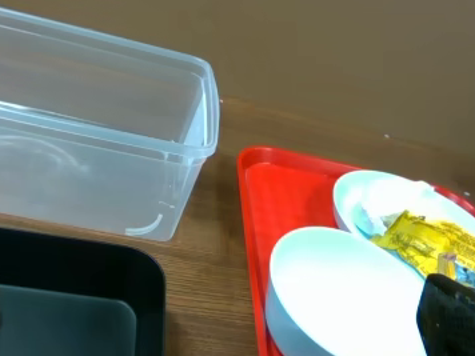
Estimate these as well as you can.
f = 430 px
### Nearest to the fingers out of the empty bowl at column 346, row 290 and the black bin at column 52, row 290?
The closer one is the black bin.

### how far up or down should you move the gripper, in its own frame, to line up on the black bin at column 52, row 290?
In the gripper's frame, the vertical correction needed to align with the black bin at column 52, row 290 is 13.4 centimetres down.

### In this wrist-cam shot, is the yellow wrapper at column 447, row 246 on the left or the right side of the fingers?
Pretty sure it's right.

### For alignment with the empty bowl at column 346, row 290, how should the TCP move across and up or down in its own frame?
Aligning the claw with the empty bowl at column 346, row 290 in the gripper's frame takes 10.2 centimetres to the right and 17.2 centimetres down.

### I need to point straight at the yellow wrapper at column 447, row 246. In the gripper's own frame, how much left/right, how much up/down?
Go 19.7 centimetres to the right and 16.4 centimetres down.

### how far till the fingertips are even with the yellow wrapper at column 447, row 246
21.6 centimetres along the approach axis.

